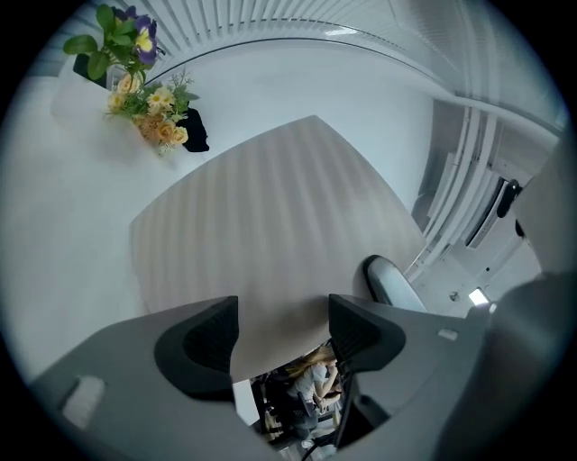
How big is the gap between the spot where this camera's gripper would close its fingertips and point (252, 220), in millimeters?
72

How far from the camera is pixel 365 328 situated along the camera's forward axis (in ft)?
0.169

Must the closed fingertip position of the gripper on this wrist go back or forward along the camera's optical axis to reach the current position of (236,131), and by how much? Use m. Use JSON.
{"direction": "forward", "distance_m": 0.385}

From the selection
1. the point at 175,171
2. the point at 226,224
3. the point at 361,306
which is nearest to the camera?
the point at 361,306

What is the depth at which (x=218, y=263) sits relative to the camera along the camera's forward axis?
0.346 feet

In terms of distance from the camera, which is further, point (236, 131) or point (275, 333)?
point (236, 131)

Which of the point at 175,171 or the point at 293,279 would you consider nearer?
the point at 293,279

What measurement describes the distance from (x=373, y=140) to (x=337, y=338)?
1031mm

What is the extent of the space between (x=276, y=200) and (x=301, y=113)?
2.133 feet

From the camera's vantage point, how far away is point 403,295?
82mm

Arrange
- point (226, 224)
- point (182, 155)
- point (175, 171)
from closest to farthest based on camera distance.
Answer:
point (226, 224) < point (175, 171) < point (182, 155)

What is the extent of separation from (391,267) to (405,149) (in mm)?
1302

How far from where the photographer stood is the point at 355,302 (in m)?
0.070

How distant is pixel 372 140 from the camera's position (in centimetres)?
69.8

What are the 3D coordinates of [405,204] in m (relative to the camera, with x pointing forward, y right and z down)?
(1.263, 1.312, -0.266)

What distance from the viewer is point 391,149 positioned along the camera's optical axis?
2.557 feet

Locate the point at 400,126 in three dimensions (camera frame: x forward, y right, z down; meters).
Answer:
(0.675, 0.800, -0.736)

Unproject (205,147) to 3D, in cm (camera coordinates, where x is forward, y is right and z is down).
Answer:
(39.7, -30.2, -29.0)

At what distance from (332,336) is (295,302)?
0.120ft

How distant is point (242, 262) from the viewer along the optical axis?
10.5cm

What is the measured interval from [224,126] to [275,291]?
2.162ft

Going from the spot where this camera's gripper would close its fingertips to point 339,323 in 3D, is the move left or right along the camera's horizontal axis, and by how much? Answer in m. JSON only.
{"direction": "right", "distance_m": 0.024}

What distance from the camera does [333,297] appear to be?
0.087m

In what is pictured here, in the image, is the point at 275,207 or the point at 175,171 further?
the point at 175,171

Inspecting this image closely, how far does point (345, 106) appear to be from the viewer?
53.6 cm

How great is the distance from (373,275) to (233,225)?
126 mm

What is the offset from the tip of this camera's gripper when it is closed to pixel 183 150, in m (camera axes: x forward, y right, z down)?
(0.240, -0.364, -0.314)
